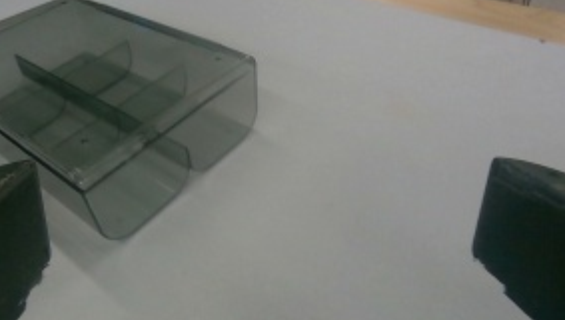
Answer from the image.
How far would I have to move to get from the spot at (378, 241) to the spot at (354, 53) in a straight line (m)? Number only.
0.177
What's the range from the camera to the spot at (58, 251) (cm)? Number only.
20.6
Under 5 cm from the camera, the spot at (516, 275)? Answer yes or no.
No.
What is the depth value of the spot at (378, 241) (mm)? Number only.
218
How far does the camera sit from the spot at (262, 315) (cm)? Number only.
18.6
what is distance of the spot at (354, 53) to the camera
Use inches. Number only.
13.6
